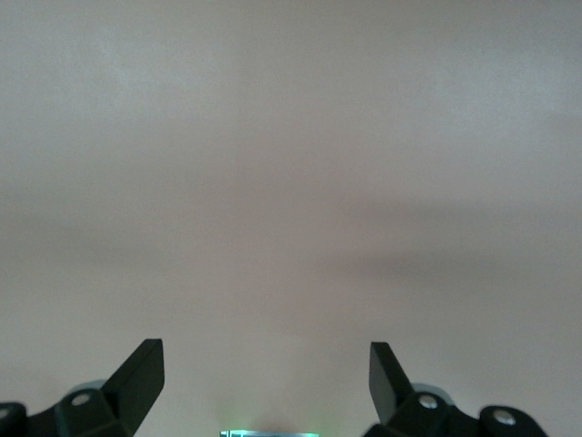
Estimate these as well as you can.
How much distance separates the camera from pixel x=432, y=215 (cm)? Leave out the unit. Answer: 57.1
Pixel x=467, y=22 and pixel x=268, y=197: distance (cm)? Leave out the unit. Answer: 38.4
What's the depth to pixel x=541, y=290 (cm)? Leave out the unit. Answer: 60.8
